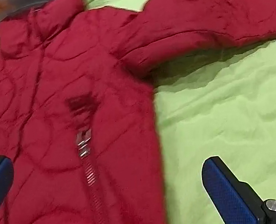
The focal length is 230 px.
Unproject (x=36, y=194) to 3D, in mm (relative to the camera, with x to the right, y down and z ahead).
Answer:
(-127, 109, 257)

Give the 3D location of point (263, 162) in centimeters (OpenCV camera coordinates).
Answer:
(14.4, 6.0, 22.7)

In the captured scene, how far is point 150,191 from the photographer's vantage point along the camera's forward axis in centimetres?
21.8

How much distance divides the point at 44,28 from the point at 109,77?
255mm

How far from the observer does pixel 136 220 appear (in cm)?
20.4

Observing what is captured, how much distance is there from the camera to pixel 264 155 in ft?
0.759

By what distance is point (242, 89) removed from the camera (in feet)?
0.949

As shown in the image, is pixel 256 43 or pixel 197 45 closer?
pixel 197 45

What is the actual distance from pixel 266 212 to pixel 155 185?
15.9cm

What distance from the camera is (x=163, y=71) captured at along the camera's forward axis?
0.352 metres

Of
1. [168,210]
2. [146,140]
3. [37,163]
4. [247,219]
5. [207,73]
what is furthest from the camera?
[207,73]

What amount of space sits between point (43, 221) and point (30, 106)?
0.229 meters

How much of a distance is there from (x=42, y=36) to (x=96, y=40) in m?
0.171

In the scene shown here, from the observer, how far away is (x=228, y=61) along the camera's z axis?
12.66 inches

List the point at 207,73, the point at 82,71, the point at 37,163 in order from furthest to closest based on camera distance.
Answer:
1. the point at 82,71
2. the point at 207,73
3. the point at 37,163

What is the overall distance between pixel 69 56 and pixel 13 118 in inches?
6.33

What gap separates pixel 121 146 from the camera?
26.3cm

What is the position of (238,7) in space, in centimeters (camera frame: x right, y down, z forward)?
(18.4, -17.7, 34.2)

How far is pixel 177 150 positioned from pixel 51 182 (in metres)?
0.161

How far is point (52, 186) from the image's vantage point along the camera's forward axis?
0.848 ft

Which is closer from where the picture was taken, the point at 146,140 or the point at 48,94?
the point at 146,140

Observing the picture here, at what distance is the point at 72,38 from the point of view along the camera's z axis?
17.18 inches

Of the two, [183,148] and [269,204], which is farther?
[183,148]
